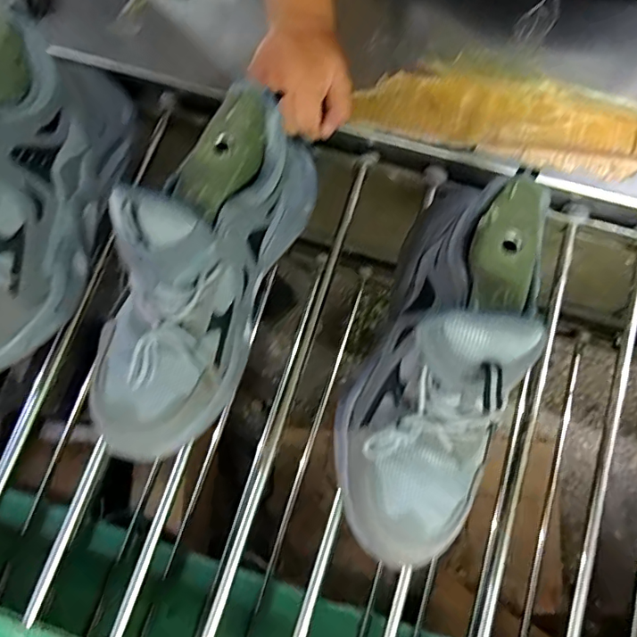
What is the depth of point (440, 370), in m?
0.311
